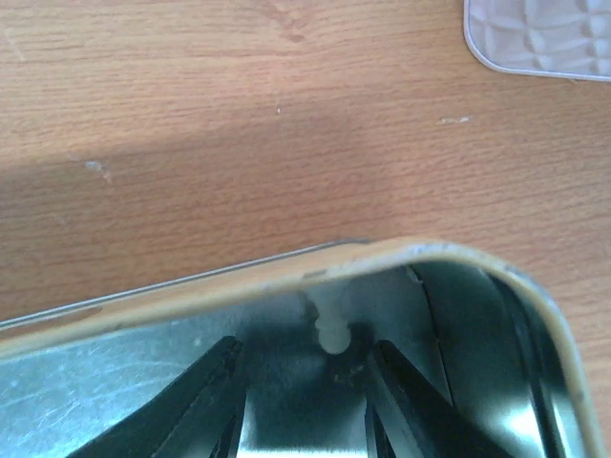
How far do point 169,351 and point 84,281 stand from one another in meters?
0.03

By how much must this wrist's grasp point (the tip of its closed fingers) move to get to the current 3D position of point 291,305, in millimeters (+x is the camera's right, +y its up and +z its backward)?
(-5, 12, -4)

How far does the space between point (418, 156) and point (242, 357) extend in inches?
2.94

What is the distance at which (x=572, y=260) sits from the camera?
4.36 inches

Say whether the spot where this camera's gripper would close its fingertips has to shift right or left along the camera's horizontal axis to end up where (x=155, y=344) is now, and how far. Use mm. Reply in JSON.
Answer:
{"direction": "left", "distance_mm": 41}

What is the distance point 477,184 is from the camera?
0.11 m

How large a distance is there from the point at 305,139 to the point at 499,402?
0.08 meters

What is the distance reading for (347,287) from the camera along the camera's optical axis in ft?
0.33

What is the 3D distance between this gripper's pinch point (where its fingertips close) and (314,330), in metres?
0.006

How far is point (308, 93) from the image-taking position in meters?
0.11

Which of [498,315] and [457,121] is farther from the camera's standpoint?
[457,121]

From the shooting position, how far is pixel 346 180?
0.11 m

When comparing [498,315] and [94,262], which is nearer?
[498,315]

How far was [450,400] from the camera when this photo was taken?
10.0 centimetres

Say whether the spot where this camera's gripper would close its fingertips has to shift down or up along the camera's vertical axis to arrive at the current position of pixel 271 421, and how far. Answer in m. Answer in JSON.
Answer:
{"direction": "down", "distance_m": 0.019}

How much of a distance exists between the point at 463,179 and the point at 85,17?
0.12 m

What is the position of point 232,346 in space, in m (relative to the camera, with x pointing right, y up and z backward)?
(-0.016, -0.027, -0.084)

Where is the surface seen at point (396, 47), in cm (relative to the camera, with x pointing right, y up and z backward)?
(2.7, 5.4, -11.1)

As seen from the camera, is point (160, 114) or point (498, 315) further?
point (160, 114)

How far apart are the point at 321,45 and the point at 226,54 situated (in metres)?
0.03

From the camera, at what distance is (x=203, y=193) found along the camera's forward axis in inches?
4.13

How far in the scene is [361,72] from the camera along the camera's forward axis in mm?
110

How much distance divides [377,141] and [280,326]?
59 mm

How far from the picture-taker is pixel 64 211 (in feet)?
0.33

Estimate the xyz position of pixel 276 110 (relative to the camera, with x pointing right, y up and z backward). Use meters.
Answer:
(-0.008, 0.034, -0.108)
